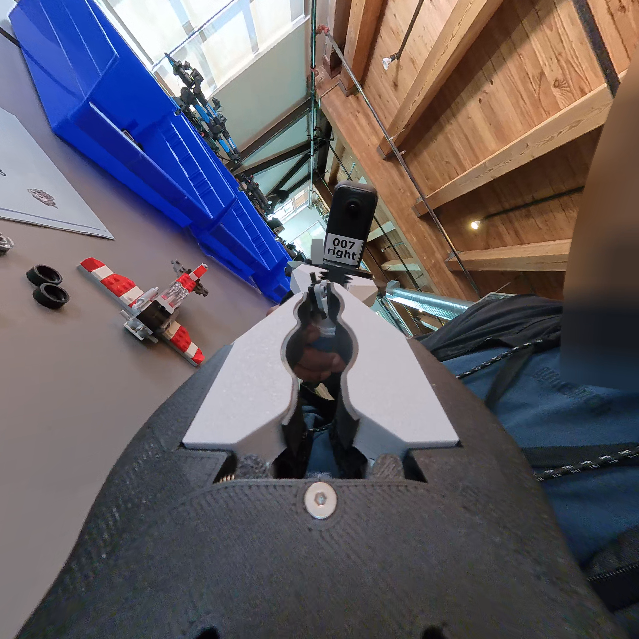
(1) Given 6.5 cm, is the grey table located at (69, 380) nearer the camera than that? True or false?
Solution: false
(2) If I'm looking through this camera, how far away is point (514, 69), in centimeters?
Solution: roughly 241.0 cm
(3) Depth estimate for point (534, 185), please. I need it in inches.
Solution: roughly 116.4 in
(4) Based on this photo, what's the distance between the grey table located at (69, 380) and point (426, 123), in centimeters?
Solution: roughly 487.8 cm
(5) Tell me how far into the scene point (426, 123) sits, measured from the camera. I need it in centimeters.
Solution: roughly 378.5 cm
